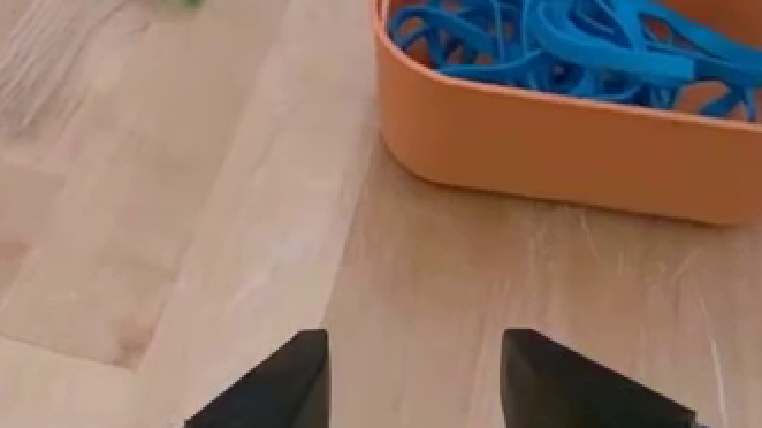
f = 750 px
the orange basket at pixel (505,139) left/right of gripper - Right
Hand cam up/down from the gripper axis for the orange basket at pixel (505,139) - Up
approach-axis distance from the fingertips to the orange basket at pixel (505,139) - 11cm
